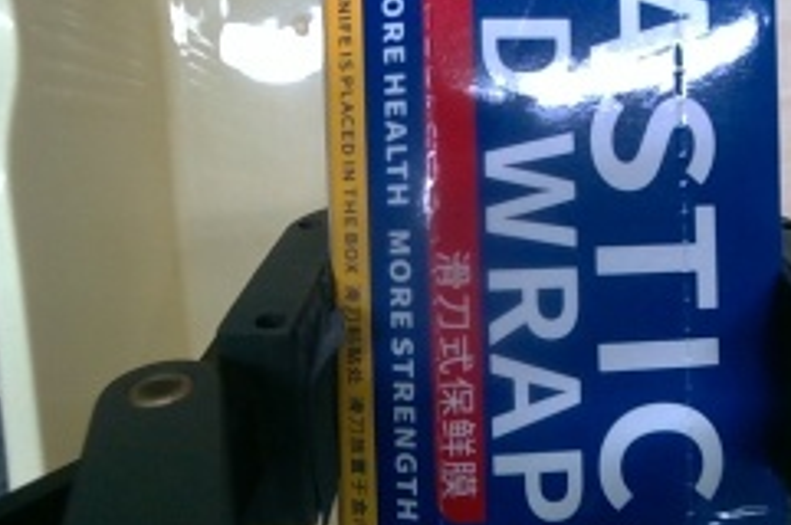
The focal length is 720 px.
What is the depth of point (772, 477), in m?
0.09
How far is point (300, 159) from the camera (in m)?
0.37
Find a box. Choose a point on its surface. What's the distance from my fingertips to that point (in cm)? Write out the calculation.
Where the fingertips would meet: pixel (530, 260), depth ≈ 11.4 cm
Box: pixel (553, 90), depth ≈ 8.4 cm
Forward = object depth − fingertip depth = 8.4 − 11.4 = -3.0 cm
Right of the fingertips ≈ 0.0 cm
Down from the fingertips ≈ -2.2 cm
Total distance = √(forward² + right² + down²) = √((-3.0)² + 0.0² + (-2.2)²) = 3.7 cm
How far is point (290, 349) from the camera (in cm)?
7.1
